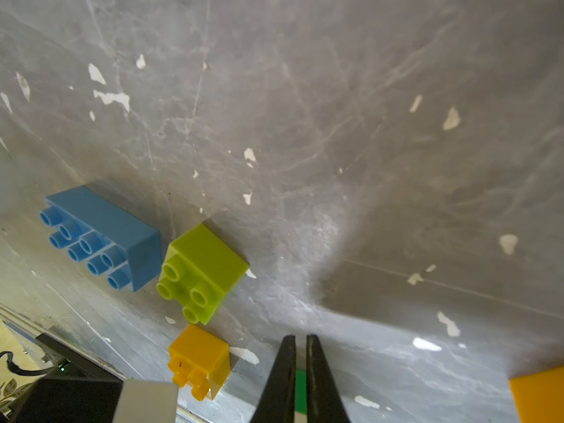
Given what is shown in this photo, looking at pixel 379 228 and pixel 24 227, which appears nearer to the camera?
pixel 379 228

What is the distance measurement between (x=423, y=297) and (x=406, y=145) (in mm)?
55

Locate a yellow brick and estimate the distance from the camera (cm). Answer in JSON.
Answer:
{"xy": [200, 361], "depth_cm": 14.9}

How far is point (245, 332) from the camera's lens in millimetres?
148

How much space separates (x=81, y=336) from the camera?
1.041 feet

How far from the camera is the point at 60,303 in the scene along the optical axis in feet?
0.965

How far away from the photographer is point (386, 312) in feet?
0.317

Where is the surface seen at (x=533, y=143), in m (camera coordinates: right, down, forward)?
(0.064, -0.016, 0.057)

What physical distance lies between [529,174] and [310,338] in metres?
0.086

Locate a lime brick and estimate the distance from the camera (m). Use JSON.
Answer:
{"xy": [202, 271], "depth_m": 0.106}

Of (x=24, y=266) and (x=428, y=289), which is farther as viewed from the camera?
(x=24, y=266)

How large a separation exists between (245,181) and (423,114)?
0.222 feet

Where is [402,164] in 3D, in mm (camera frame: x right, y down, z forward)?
(38, -14, 72)

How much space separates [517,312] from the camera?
0.074 m

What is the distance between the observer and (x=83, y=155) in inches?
5.82

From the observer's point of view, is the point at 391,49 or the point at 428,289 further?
the point at 428,289

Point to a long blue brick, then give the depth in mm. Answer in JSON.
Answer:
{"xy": [107, 234], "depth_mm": 132}

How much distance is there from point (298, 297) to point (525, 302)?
0.277ft

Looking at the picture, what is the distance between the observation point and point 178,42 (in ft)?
0.295

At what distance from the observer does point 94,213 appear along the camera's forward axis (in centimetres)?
14.1
